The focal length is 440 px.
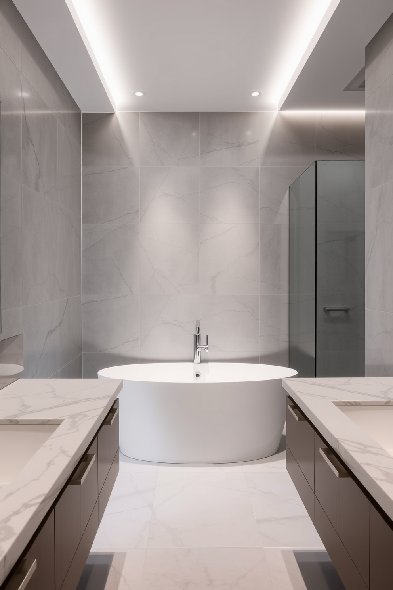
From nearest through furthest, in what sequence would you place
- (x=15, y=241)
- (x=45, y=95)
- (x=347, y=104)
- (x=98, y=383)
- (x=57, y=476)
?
(x=57, y=476), (x=98, y=383), (x=15, y=241), (x=45, y=95), (x=347, y=104)

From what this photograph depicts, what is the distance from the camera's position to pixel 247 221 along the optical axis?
3863 millimetres

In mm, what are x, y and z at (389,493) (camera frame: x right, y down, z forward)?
(376, 387, 866)

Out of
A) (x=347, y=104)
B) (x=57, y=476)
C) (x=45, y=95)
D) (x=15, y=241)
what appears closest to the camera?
(x=57, y=476)

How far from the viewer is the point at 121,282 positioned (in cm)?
385

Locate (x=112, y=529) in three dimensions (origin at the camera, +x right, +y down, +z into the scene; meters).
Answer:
(-0.42, 1.17, 2.22)

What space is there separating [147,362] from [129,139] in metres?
1.93

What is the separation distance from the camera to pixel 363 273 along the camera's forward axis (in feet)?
9.99

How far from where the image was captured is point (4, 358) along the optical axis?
79.0 inches

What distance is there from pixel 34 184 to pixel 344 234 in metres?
2.02

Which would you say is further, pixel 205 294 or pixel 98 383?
pixel 205 294

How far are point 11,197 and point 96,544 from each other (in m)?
1.71

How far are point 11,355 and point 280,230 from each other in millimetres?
2547

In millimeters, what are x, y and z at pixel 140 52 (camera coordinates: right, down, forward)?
(-365, -1589, 2912)

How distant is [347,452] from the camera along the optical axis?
1.09 m

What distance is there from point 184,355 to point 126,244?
1.08 metres

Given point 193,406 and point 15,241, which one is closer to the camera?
point 15,241

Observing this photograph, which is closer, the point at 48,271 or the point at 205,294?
the point at 48,271

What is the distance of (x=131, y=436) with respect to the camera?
9.94 feet

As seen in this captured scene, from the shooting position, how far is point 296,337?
3.66 metres

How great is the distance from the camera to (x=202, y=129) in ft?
12.6

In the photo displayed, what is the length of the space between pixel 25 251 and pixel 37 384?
3.03ft

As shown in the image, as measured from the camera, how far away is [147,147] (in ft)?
12.6
